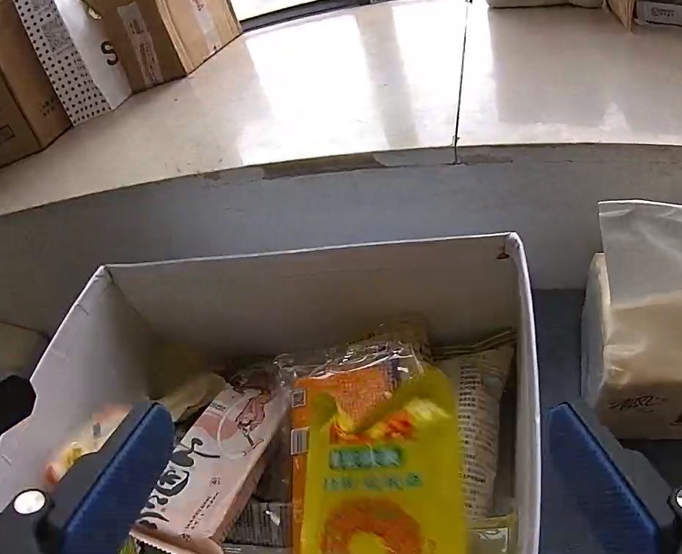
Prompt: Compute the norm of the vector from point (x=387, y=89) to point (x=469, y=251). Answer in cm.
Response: 20.7

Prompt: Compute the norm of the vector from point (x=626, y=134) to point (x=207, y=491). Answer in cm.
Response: 32.2

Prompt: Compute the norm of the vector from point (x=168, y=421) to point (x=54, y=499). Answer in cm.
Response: 4.2

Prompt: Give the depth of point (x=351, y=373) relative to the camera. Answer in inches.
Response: 9.2

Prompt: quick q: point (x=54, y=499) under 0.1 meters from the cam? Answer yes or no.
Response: yes

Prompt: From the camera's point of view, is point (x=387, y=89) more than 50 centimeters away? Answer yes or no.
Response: no

